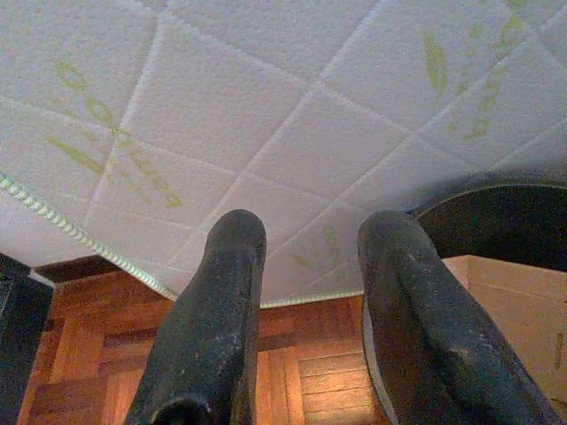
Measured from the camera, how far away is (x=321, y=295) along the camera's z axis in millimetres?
609

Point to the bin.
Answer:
[496,220]

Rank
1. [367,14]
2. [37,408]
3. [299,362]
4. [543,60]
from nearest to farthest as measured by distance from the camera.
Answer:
1. [367,14]
2. [543,60]
3. [299,362]
4. [37,408]

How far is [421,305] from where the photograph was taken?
63 millimetres

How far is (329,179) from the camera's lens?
0.342 m

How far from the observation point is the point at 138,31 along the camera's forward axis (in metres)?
0.212

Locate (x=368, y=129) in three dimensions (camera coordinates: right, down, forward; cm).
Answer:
(6.8, -6.8, 29.4)

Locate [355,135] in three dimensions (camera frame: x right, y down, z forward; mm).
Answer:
(58, -64, 298)

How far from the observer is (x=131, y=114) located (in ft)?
0.853

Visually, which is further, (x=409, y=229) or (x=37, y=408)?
(x=37, y=408)

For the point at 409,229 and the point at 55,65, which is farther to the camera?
the point at 55,65

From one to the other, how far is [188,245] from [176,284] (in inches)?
4.72

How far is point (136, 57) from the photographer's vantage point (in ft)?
0.737

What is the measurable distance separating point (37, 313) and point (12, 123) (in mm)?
630

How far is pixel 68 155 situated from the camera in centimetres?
28.7

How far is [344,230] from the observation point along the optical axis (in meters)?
0.422

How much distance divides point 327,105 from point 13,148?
244mm

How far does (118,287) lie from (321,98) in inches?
25.84
